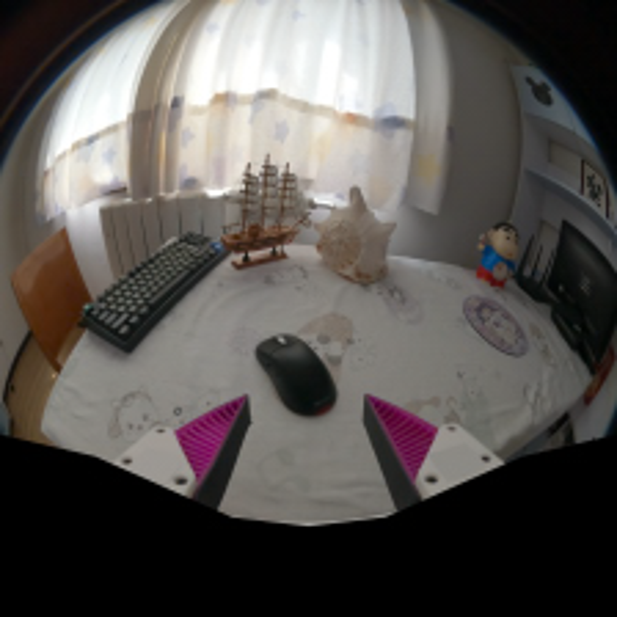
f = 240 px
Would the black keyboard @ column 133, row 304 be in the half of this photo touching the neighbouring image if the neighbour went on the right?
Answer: no
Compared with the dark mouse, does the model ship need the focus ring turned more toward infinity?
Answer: yes
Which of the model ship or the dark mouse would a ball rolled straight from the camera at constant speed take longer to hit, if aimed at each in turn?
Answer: the model ship
